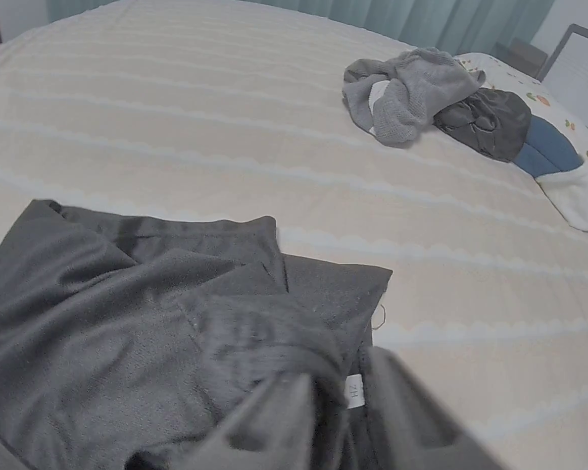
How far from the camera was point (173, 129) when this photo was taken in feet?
0.90

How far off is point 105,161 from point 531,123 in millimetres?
635

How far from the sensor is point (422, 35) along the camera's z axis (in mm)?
1053

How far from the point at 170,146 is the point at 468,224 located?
33.3cm

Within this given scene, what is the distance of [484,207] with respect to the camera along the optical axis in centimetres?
27.4

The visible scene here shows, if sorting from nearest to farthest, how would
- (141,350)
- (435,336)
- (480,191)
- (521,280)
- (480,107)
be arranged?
(141,350) → (435,336) → (521,280) → (480,191) → (480,107)

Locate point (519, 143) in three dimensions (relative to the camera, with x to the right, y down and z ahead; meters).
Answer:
(0.394, -0.162, 0.340)

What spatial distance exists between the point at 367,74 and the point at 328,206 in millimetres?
309

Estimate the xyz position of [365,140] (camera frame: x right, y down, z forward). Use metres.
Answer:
(0.090, -0.122, 0.315)

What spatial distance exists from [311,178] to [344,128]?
11.6cm

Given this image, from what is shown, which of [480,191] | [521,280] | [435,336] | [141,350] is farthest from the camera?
[480,191]

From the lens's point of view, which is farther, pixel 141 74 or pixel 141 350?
pixel 141 74

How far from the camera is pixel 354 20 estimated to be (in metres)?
1.09

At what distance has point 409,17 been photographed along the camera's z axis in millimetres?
1004

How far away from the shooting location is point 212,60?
0.40 metres

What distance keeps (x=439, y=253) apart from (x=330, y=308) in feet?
0.44

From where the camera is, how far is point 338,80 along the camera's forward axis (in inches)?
16.80

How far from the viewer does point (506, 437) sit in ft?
0.41

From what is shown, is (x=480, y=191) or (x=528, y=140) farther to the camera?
(x=528, y=140)

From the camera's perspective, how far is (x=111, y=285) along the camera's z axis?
135 mm

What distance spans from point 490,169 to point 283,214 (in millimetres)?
352

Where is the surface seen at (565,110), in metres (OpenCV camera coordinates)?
(0.798, -0.373, 0.469)
